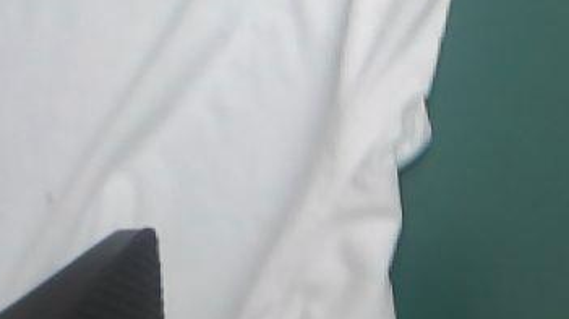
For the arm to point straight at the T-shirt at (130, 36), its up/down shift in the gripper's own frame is 5.2 cm down.
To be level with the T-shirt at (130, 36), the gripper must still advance 28.9 cm.
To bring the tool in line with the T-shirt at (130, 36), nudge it left.
